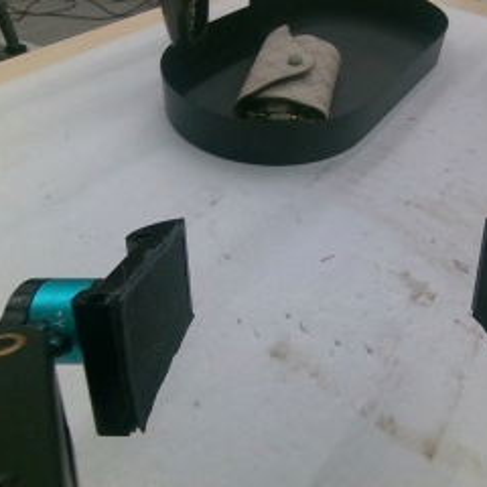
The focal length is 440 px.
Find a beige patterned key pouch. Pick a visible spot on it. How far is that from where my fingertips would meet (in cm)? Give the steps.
Where the fingertips would meet: pixel (331, 272), depth ≈ 11.4 cm
Beige patterned key pouch: pixel (287, 92), depth ≈ 28.6 cm
Ahead = object depth - fingertip depth = 28.6 - 11.4 = 17.2 cm
Right of the fingertips ≈ -1.4 cm
Down from the fingertips ≈ -10.6 cm
Total distance = sqrt(ahead^2 + right^2 + down^2) = sqrt(17.2^2 + (-1.4)^2 + (-10.6)^2) = 20.3 cm
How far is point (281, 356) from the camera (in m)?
0.187
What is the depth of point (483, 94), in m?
0.371
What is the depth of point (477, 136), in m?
0.322
